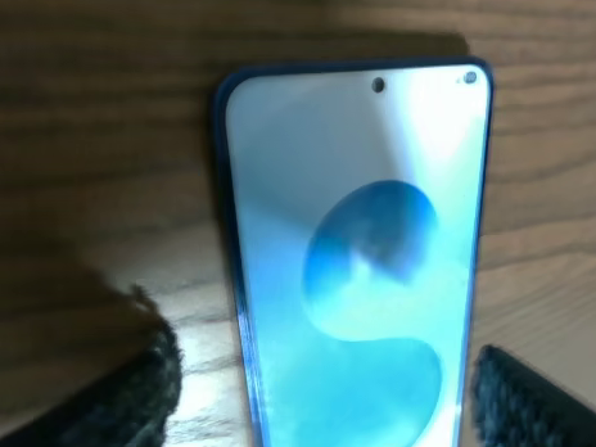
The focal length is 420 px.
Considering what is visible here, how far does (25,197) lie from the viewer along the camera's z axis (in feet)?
0.25

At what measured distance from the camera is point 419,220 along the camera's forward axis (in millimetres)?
109

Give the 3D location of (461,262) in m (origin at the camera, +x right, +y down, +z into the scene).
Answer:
(0.048, 0.012, 0.120)

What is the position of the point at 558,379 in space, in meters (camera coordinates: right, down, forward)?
(0.130, 0.078, 0.199)

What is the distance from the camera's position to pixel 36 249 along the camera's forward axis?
0.259 ft

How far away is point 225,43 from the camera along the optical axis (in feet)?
0.27

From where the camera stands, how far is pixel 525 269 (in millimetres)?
156

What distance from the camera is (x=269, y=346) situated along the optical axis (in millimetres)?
101

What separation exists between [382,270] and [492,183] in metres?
0.05

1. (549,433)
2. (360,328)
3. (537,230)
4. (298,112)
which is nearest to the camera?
(549,433)

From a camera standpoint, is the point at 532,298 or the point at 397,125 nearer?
the point at 397,125

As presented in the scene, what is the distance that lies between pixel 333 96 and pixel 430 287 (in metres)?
0.06

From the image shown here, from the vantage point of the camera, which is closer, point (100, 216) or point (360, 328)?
point (100, 216)

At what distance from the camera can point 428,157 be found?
10.4 centimetres

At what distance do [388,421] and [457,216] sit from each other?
67 mm

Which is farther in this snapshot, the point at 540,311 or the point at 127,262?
the point at 540,311

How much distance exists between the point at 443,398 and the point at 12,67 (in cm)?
14.4

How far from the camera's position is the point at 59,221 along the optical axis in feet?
0.26

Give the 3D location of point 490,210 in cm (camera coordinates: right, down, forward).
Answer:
(6.4, -0.4, 13.5)

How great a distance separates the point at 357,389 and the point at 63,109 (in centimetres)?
9.9

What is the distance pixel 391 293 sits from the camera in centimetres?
11.2

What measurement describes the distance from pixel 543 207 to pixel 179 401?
0.14 metres

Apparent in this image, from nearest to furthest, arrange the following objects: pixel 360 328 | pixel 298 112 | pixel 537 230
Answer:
1. pixel 298 112
2. pixel 360 328
3. pixel 537 230
